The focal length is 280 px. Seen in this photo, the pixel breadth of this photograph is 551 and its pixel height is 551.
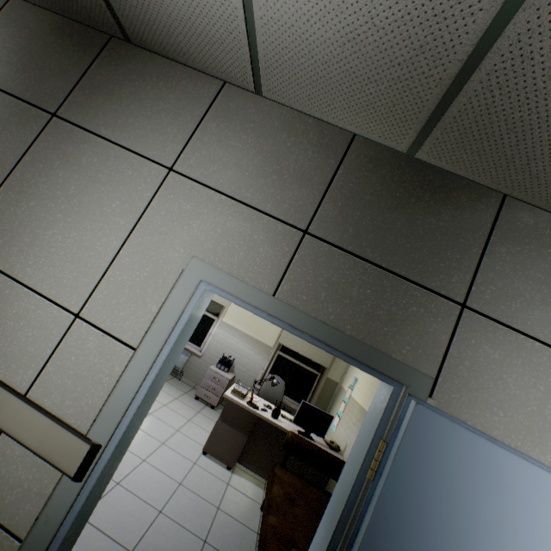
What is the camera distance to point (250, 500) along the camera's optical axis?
346 cm

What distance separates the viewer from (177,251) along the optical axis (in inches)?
62.2

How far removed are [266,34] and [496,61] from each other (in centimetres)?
100

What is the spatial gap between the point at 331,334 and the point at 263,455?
3.35 meters

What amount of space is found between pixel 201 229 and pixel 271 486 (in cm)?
289

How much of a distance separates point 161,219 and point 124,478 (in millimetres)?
2803

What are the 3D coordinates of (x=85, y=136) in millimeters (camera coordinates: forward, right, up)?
(1769, -1219, 893)

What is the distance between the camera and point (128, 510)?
2479 millimetres

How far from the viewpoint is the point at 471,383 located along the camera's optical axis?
4.50ft

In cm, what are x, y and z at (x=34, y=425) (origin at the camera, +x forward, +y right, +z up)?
(138, -120, -75)

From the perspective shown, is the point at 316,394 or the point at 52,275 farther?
the point at 316,394

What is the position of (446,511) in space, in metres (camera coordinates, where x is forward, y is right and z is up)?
(1.16, 0.72, -0.99)

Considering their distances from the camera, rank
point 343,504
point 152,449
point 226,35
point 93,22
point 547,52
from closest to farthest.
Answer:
point 547,52, point 343,504, point 226,35, point 93,22, point 152,449

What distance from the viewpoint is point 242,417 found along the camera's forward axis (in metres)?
3.96

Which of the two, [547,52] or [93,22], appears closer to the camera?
[547,52]

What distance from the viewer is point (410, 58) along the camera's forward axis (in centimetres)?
115

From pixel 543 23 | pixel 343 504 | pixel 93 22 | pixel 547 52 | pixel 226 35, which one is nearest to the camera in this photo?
pixel 543 23

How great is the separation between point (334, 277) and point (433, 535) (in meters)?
1.17

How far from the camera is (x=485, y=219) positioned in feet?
5.05

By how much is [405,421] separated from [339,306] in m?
0.61

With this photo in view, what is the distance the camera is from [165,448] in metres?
3.60

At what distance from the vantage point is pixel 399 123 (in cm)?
145
